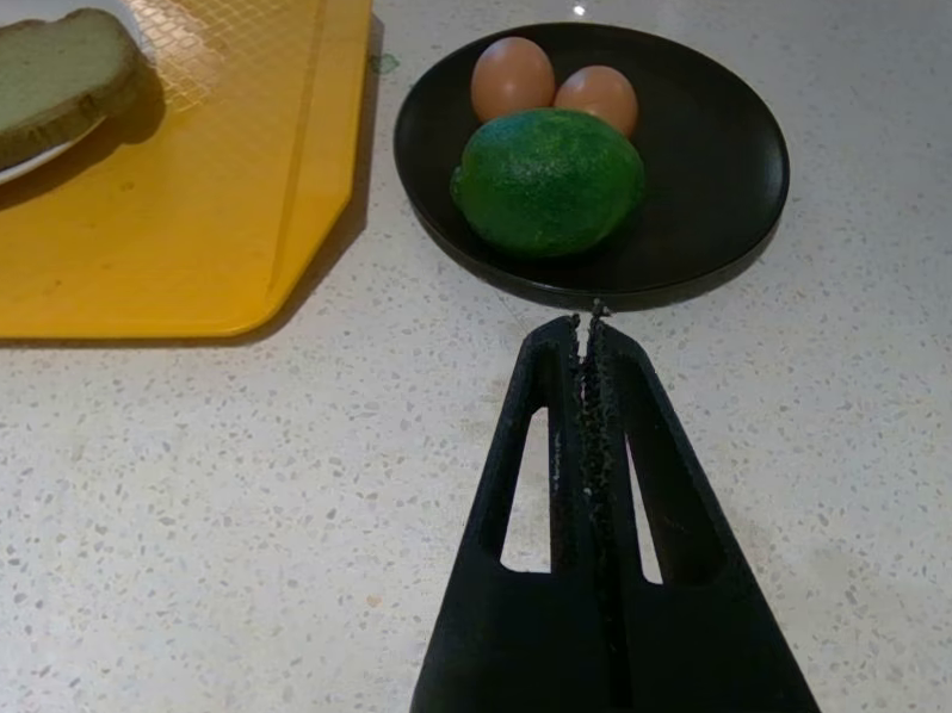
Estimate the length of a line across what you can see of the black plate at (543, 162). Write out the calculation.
Physical size ~ 19.8 cm
Endpoints: (398, 168), (786, 153)
Apparent size = sqrt((786 - 398)**2 + (168 - 153)**2) = 388 px
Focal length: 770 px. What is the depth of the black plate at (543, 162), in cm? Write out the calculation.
Distance from the camera = focal length * physical size / apparent size = 770 * 19.8 / 388 = 39.3 cm
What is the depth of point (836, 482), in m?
0.319
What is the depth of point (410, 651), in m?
0.274
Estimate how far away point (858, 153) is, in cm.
42.5
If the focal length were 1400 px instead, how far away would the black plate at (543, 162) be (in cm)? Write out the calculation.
Distance from the camera = focal length * physical size / apparent size = 1400 * 19.8 / 388 = 71.4 cm
